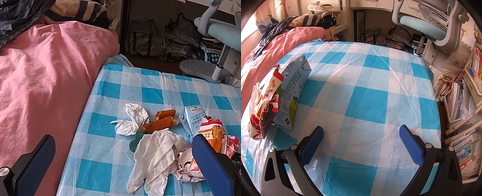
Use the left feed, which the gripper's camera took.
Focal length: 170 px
The red-and-orange snack bag near [214, 135] has a depth from the camera of 26 centimetres.
Relative to the camera, the blue milk carton near [193, 122] sits at a depth of 31 centimetres.
The distance between the camera and the smaller crumpled wrapper near [133, 119] comes out to 35 centimetres.
Between the point at [71, 25] and the point at [136, 142], the one lying at greater depth is the point at [71, 25].
